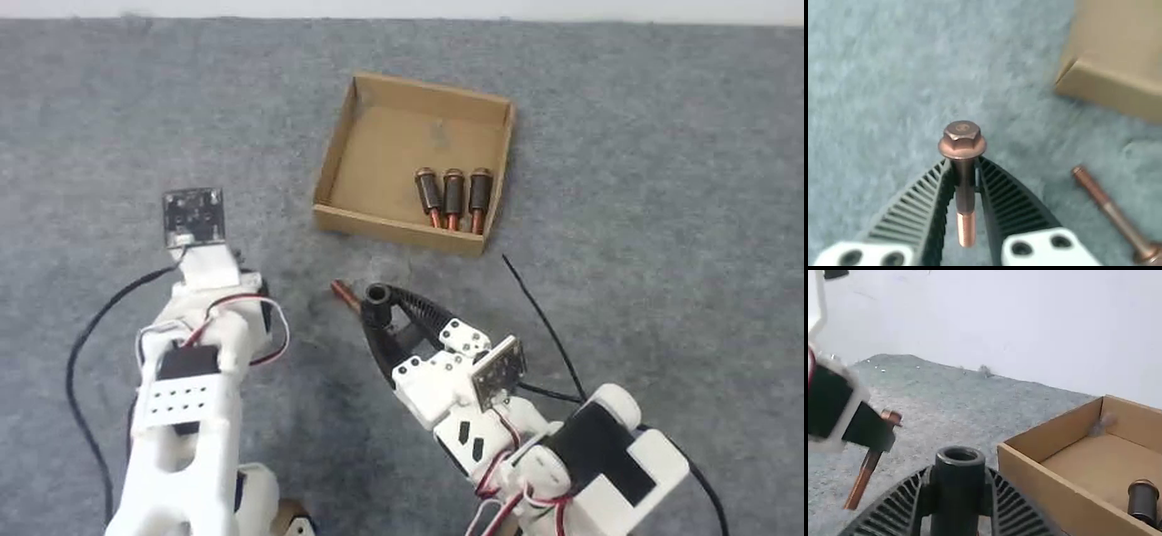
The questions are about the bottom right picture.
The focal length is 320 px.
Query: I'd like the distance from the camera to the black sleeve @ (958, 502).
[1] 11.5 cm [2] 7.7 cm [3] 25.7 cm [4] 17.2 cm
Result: 1
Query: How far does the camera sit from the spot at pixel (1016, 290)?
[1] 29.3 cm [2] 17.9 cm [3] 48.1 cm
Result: 3
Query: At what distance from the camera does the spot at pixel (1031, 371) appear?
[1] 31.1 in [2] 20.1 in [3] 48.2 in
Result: 2
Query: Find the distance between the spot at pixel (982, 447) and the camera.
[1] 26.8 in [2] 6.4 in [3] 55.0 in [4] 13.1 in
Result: 4
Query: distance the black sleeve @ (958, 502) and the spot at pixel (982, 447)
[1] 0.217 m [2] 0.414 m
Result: 1
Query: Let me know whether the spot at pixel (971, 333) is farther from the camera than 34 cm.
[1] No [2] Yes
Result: 2
